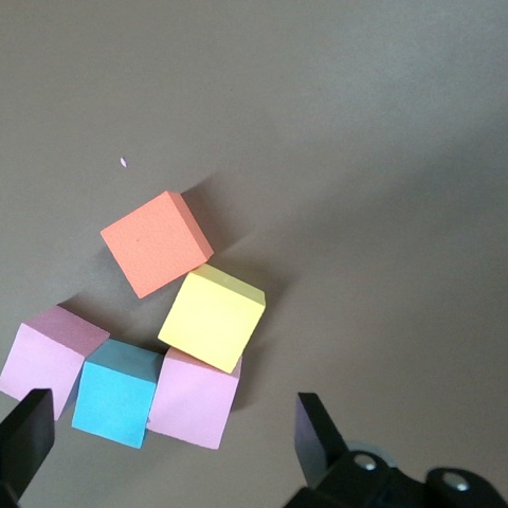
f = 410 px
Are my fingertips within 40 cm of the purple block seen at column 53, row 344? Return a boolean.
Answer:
true
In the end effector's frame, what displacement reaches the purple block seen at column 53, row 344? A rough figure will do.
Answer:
Shift 11 cm left, 2 cm down and 16 cm forward.
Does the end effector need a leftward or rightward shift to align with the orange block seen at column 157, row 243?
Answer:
I'm going with left.
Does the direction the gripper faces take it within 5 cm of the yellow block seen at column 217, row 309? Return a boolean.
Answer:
true
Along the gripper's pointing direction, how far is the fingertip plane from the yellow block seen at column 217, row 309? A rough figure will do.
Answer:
Around 14 cm forward.
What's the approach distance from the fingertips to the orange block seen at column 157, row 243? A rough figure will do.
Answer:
The orange block seen at column 157, row 243: 14 cm.
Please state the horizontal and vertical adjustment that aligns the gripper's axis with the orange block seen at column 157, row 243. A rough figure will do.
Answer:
Aligning the claw with the orange block seen at column 157, row 243 in the end effector's frame takes 2 cm left and 6 cm up.
